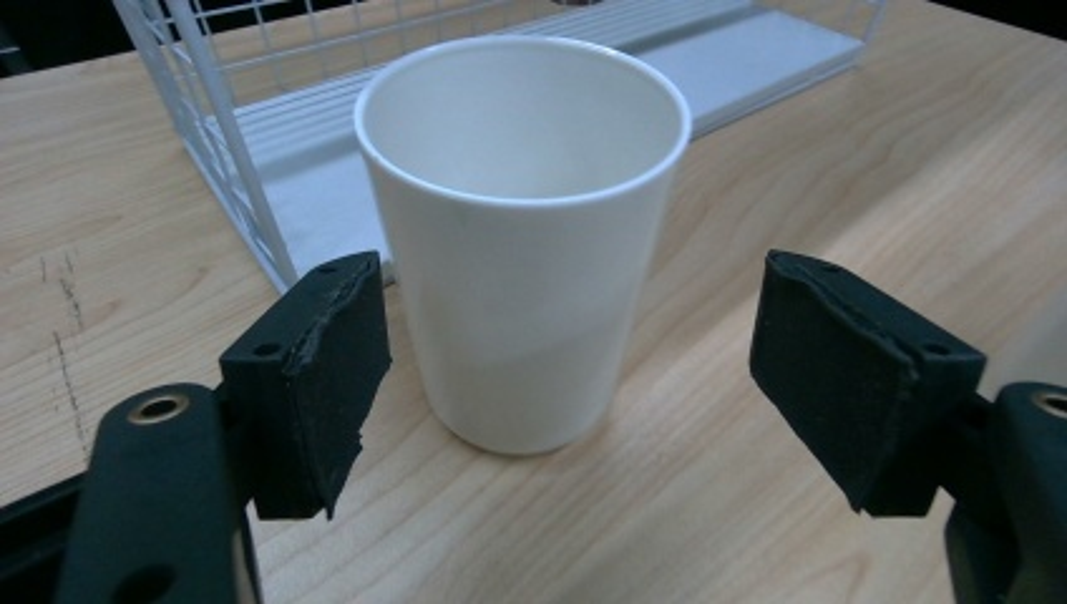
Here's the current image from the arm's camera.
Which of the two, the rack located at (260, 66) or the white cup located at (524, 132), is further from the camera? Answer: The rack.
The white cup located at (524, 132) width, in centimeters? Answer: 7 cm.
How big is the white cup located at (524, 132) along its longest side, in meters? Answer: 0.11 m.
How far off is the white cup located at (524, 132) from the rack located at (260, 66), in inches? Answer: 11 in.
